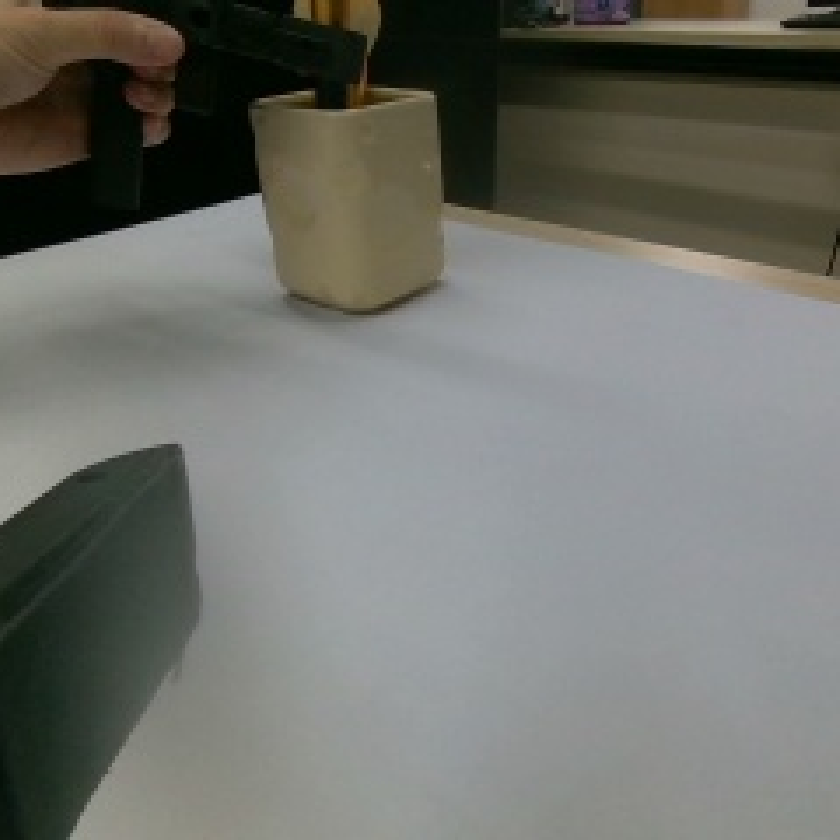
A lid slides in horizontally and hides the cream square cup at pixel (351, 159) only after hiding the dark handle at pixel (113, 113). From which side of the image does it enter: left or right? -> left
If a vertical line is drawn on the image halfway between the dark handle at pixel (113, 113) and the cream square cup at pixel (351, 159), is the dark handle at pixel (113, 113) to its right or left? -> left
